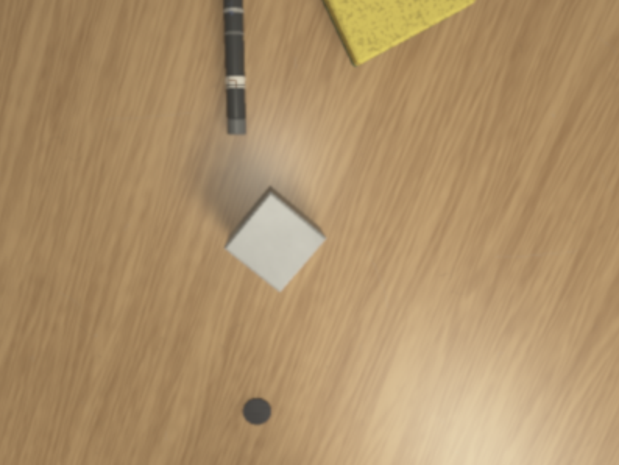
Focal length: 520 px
**Please tell me the depth of the block @ (275, 239) as seen from the camera. Roughly is fine. Use a full sentence.**
The estimated depth of the block @ (275, 239) from the camera is 367 millimetres.

**If I'm looking through this camera, how far away is the marker @ (234, 53)? Roughly is fine. Use a full sentence.**
The marker @ (234, 53) lies at roughly 378 millimetres from the camera.

**Is the coin @ (256, 411) nearer than 900 millimetres to the camera or not?**
Yes.

